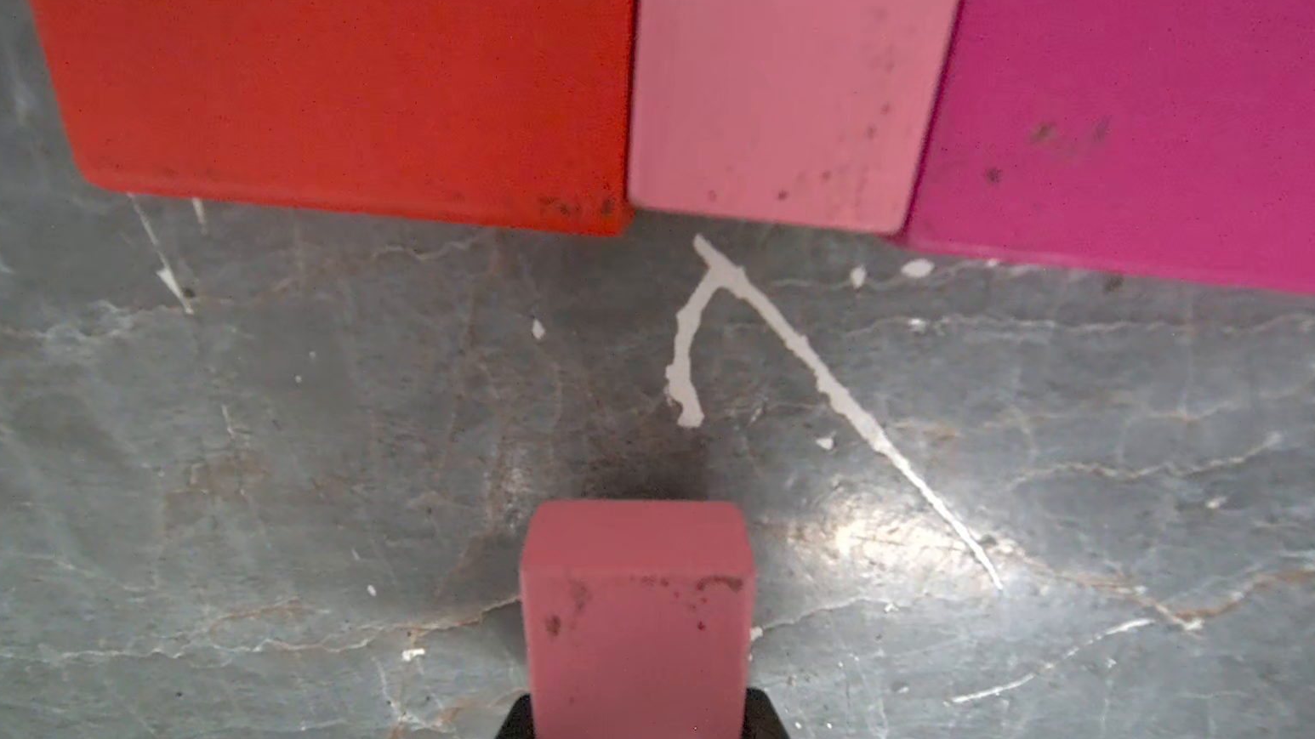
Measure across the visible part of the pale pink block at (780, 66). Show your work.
Physical size ≈ 2.8 cm
Edge pixels: (635, 54), (938, 79)
Size in pixels = √((938 − 635)² + (79 − 54)²) = 304 px
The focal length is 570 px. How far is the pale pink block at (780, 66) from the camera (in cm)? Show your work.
Distance = focal length × physical size ÷ size in pixels = 570 × 2.8 ÷ 304 = 5.2 cm
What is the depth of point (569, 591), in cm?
6.8
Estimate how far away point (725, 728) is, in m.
0.074
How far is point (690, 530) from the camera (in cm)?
7.3
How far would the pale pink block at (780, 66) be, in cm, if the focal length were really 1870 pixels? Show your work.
Distance = focal length × physical size ÷ size in pixels = 1870 × 2.8 ÷ 304 = 17.2 cm
